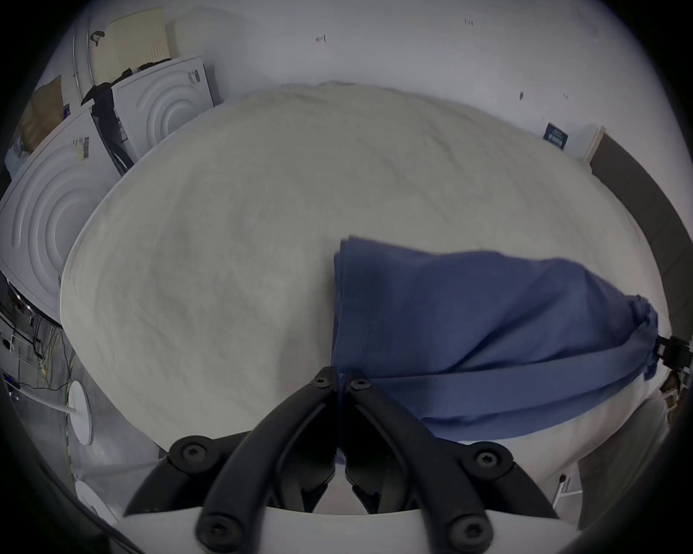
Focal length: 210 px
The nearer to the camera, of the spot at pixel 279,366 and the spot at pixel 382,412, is the spot at pixel 382,412.
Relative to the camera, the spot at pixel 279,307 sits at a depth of 6 inches.
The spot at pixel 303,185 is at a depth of 8 inches.
